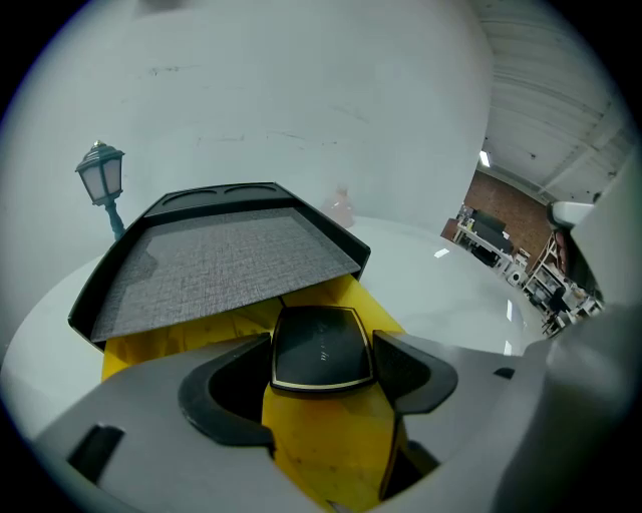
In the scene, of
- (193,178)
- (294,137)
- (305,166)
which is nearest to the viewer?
(193,178)

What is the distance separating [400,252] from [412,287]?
10.1cm

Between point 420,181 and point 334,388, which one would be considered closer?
point 334,388

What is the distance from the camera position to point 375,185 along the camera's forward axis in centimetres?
45.8

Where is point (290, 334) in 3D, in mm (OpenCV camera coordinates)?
(-21, 50, 95)

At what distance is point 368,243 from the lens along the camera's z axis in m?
0.303

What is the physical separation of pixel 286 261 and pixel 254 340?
6.4cm

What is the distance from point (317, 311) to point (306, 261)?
42mm

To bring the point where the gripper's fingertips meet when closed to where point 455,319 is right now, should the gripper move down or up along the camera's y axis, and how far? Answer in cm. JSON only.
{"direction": "down", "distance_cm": 3.4}

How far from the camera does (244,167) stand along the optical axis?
0.851 feet

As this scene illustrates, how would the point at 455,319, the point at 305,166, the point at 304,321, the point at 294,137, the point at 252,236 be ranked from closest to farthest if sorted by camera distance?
1. the point at 304,321
2. the point at 252,236
3. the point at 455,319
4. the point at 294,137
5. the point at 305,166

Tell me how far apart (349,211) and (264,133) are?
0.817 feet

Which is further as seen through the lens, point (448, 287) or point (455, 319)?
point (448, 287)

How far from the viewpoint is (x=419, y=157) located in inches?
18.86

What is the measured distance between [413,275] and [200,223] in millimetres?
323

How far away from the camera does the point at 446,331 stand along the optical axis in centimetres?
15.2

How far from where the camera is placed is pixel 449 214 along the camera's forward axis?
3.252ft

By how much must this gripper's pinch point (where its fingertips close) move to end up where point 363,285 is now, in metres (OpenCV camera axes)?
(0.051, -0.018, 0.093)

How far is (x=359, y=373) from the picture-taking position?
0.081 meters

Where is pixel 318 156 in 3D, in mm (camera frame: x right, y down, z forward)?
(-6, -248, 320)

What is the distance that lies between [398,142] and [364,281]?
0.501m

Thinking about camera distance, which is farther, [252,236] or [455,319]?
[455,319]

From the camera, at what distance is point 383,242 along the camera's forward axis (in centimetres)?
31.7

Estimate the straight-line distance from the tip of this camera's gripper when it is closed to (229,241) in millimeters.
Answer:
119

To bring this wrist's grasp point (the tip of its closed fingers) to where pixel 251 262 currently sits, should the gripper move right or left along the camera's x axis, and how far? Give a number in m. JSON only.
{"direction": "left", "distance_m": 0.064}

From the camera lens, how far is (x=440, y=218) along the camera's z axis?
36.33 inches

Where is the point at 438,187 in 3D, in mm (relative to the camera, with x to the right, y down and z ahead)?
(669, -411, 678)
